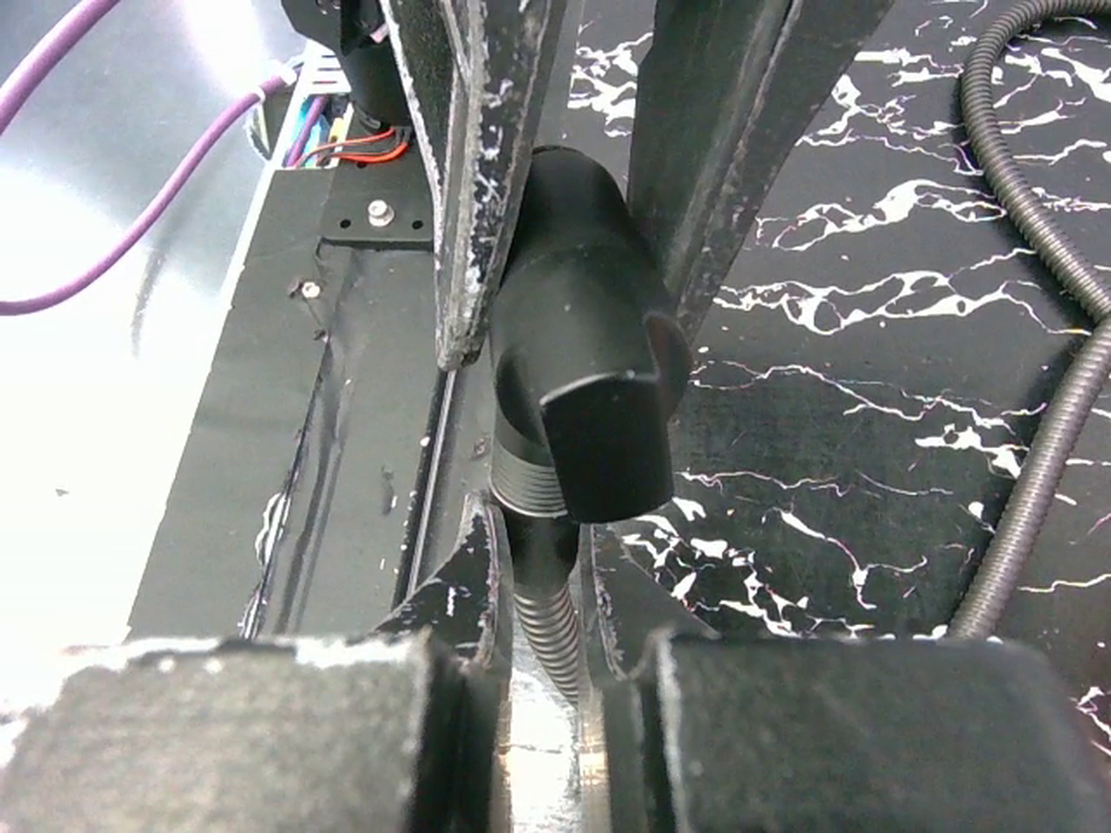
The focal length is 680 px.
**what depth is the thin ribbed hose located at [1066, 415] at
A) 27.5cm B) 48.3cm C) 148.3cm D) 84.6cm**
A

**Any idea how wide the black fitting located at [587, 346] is?
A) 2.5cm B) 5.1cm**
A

**What distance is the black fitting located at [587, 346] from the camera at?
A) 3.0cm B) 4.7cm C) 7.5cm D) 1.9cm**
C

